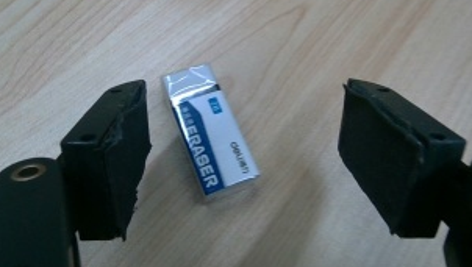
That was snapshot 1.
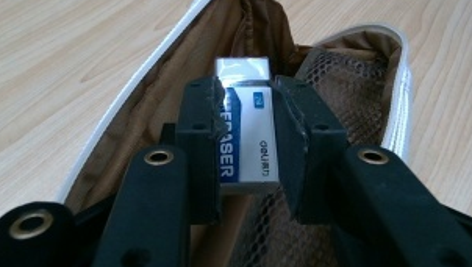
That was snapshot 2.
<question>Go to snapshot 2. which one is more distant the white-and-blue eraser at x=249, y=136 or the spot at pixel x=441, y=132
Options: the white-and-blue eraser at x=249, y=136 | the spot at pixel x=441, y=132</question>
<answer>the spot at pixel x=441, y=132</answer>
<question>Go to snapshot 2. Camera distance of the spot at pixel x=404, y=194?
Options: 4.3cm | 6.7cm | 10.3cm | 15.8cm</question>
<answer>6.7cm</answer>
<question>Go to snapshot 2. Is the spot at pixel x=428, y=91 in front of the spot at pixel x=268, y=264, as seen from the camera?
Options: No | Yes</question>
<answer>No</answer>
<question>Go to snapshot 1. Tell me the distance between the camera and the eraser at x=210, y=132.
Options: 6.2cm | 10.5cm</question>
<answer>10.5cm</answer>
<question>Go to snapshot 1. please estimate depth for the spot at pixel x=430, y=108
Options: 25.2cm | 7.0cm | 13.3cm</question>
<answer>13.3cm</answer>
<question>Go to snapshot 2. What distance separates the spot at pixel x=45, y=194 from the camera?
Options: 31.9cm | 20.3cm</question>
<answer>20.3cm</answer>
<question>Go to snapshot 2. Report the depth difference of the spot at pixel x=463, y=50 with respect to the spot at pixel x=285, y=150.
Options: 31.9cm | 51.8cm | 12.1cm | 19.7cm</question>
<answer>19.7cm</answer>
